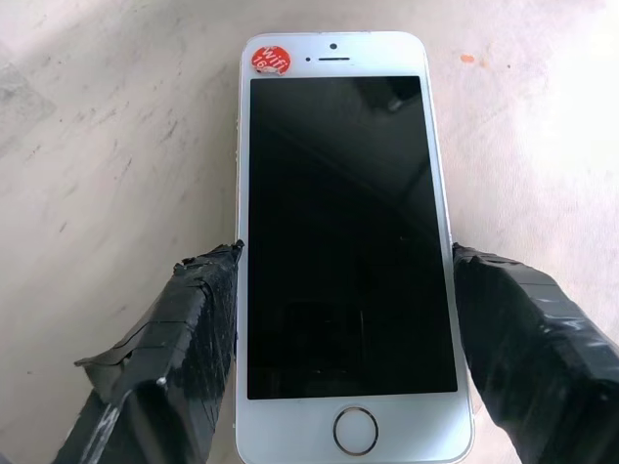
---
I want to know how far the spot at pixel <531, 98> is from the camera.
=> approximately 12.3 centimeters
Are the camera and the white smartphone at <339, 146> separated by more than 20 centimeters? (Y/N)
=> N
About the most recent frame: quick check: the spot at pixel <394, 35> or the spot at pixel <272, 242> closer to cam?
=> the spot at pixel <272, 242>
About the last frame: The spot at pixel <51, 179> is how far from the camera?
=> approximately 11.2 centimeters
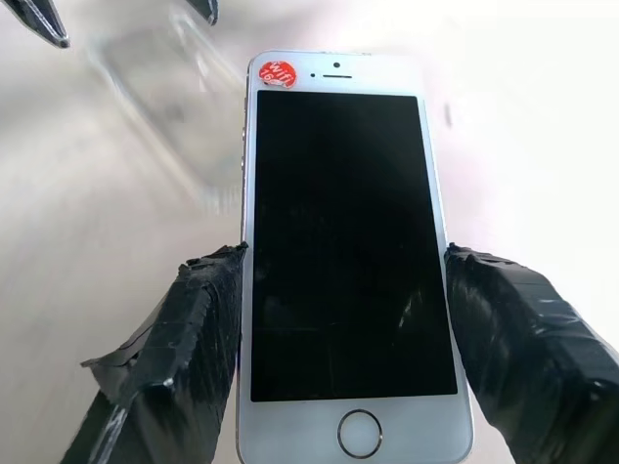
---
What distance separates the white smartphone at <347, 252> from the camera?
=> approximately 10.0 centimeters
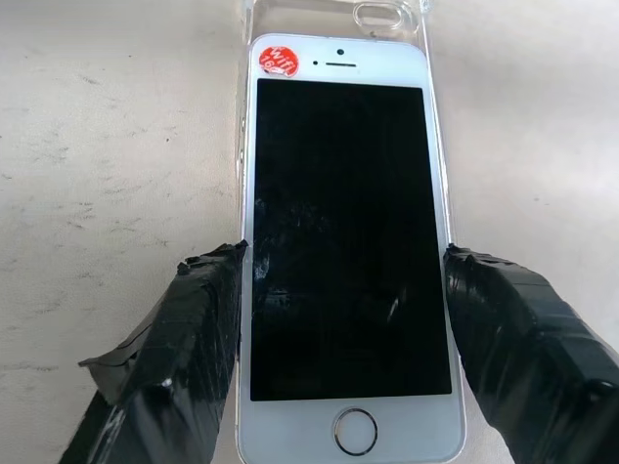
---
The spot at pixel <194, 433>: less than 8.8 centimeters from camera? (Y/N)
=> Y
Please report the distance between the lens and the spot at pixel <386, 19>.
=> approximately 13.3 centimeters
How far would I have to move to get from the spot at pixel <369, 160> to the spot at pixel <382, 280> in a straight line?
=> approximately 3.4 centimeters
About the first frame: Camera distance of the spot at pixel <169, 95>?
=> approximately 12.0 centimeters
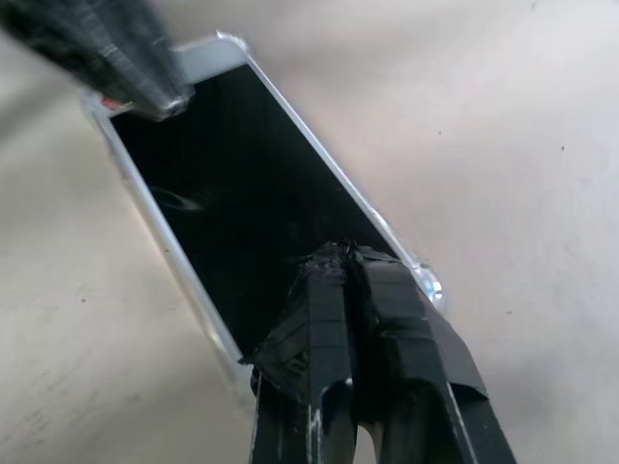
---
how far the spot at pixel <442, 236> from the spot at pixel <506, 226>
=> approximately 2.0 centimeters
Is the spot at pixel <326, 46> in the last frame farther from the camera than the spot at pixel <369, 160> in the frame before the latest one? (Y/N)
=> Y
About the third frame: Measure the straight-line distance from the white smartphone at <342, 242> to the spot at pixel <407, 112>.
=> approximately 4.7 centimeters
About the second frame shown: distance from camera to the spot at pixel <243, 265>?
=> approximately 9.8 centimeters
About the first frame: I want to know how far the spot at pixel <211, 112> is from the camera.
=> approximately 11.9 centimeters
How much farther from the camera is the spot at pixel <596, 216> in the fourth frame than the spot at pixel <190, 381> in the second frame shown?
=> 5.8 centimeters
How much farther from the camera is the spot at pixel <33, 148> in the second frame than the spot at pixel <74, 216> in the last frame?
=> 6.4 centimeters
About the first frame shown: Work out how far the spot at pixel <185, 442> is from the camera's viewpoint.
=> approximately 6.2 centimeters
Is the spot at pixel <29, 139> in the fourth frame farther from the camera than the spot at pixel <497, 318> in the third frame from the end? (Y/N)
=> Y
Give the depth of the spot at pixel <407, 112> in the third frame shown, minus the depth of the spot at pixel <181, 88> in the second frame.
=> -8.5 centimeters
